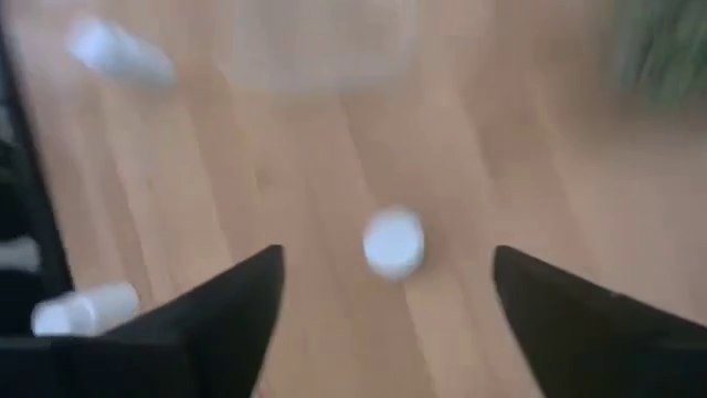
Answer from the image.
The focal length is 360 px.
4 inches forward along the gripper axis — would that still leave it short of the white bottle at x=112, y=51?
Yes

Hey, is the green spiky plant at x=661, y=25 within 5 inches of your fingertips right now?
No

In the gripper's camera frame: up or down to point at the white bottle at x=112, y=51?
up

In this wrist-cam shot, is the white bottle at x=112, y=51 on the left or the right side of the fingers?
left

